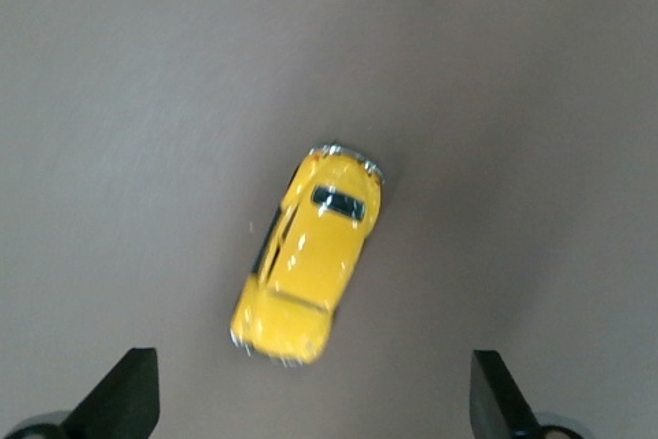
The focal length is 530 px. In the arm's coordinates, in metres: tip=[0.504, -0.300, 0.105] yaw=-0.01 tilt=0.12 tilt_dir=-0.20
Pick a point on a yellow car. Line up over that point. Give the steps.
Yellow car: pixel (329, 207)
Spot straight below the gripper: (307, 280)
Gap right in the image ≈ 0.011 m
Gap up in the image ≈ 0.033 m
Image right, in the arm's axes = (cos(yaw), sin(yaw)) = (cos(-0.01), sin(-0.01)) = (1.000, -0.010)
Image up, in the arm's axes = (-sin(yaw), cos(yaw)) = (0.010, 1.000)
Move = gap right * image right + gap up * image up = 0.011 * (1.000, -0.010) + 0.033 * (0.010, 1.000) = (0.011, 0.033) m
Goal = tip + move = (0.504, -0.300) + (0.011, 0.033) = (0.515, -0.267) m
Distance to move = sqrt(0.011^2 + 0.033^2) = 0.035 m
Already lined up (within 0.02 m)? 0.035 >= 0.02, so no
